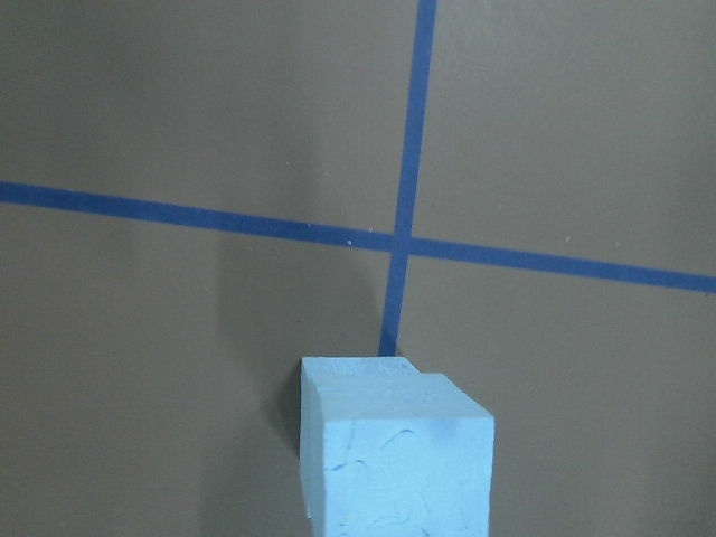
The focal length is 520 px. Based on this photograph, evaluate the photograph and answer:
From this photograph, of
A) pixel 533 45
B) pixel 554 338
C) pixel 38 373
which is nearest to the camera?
pixel 38 373

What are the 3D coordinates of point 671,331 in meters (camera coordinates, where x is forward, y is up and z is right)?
(0.322, -0.038, 0.195)

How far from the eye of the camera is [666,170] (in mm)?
309

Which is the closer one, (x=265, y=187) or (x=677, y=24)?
(x=265, y=187)

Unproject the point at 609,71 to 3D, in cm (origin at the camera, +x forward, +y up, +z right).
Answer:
(29.6, 11.4, 14.3)

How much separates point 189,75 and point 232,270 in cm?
10.1

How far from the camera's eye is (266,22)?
264 millimetres

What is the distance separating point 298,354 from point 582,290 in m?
0.172

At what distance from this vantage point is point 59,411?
0.270 m

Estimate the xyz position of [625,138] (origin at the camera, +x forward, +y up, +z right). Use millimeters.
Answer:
(302, 77, 156)

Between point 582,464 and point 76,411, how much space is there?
0.295 m

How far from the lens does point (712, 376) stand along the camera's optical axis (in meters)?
0.330

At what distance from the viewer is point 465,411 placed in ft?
0.632

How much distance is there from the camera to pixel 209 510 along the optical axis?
0.288 metres

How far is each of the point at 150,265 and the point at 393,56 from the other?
0.168 metres

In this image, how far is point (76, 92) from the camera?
0.255m

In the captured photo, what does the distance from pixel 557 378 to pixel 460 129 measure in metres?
0.159

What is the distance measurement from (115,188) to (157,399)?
0.369 ft

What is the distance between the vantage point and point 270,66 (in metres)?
0.267

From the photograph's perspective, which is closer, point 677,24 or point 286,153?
point 286,153

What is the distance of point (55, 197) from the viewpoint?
0.259 metres

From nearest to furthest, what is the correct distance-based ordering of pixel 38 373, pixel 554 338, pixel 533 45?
pixel 38 373, pixel 533 45, pixel 554 338
